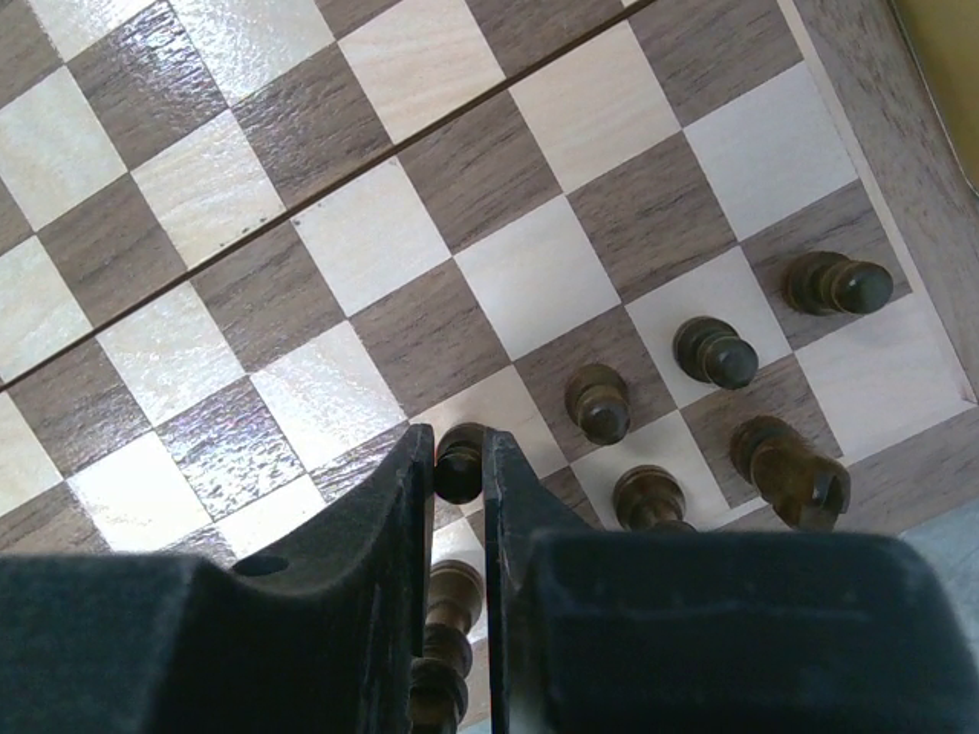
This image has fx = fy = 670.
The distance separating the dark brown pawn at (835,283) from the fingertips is three inches.
